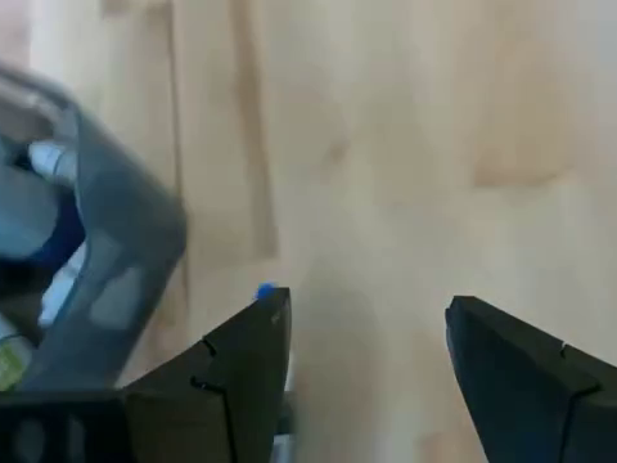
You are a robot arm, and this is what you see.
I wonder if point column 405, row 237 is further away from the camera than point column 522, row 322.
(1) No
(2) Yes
2
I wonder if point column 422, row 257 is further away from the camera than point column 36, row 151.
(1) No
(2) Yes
1
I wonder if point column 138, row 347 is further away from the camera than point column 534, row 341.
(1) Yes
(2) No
1
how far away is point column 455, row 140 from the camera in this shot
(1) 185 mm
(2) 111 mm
1
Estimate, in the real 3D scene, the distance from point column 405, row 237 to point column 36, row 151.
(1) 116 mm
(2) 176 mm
2
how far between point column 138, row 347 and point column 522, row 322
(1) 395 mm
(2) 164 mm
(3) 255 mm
2
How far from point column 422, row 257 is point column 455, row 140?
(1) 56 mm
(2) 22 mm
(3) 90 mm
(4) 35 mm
1
